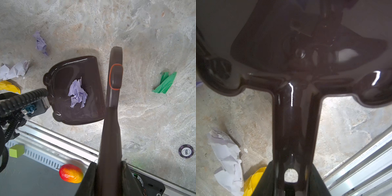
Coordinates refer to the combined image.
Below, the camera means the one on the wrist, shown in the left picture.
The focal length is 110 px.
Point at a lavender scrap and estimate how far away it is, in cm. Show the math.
Position in the image: (40, 43)
Endpoints: (37, 31), (43, 53)
Span in the image = sqrt((43 - 37)^2 + (53 - 31)^2) = 23 px
True span ≈ 6.6 cm
Distance from the camera = focal length * true span / span in the image = 110 * 6.6 / 23 = 31.6 cm
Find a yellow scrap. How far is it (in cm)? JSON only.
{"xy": [7, 87], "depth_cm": 35.4}
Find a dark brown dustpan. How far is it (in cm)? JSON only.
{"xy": [72, 62], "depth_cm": 31.0}
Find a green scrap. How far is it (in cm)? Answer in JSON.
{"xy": [165, 82], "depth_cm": 28.3}
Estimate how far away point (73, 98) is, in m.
0.33
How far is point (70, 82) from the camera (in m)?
0.32
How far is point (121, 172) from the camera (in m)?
0.08
